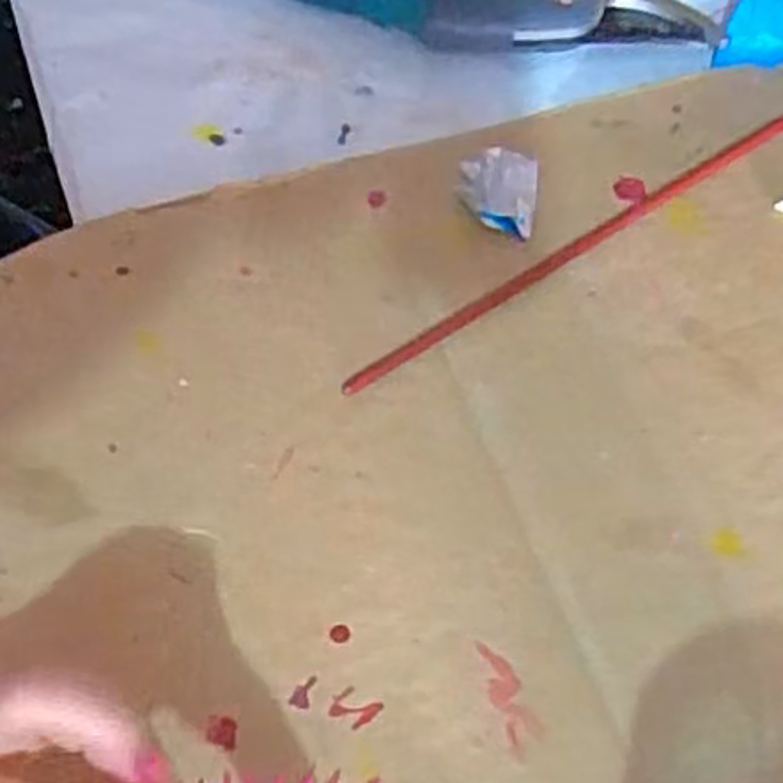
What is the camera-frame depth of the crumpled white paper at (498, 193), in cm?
36.0
